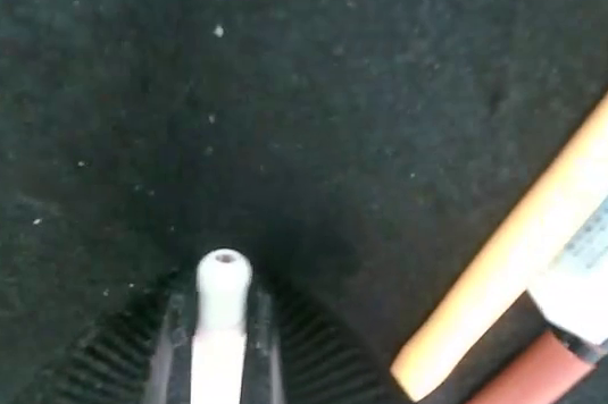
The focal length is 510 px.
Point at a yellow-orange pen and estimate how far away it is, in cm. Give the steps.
Pixel: (522, 254)
Edge pixels: (496, 230), (543, 268)
Size in the image = √((543 − 496)² + (268 − 230)²) = 60 px
Physical size ≈ 1.3 cm
Distance = focal length × physical size / size in the image = 510 × 1.3 / 60 = 11.1 cm
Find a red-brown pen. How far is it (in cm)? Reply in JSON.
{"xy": [522, 400], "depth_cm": 13.1}
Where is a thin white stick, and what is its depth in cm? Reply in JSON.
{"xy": [223, 276], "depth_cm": 11.6}
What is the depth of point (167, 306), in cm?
11.1
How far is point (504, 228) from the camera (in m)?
0.110
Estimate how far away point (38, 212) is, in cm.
11.0
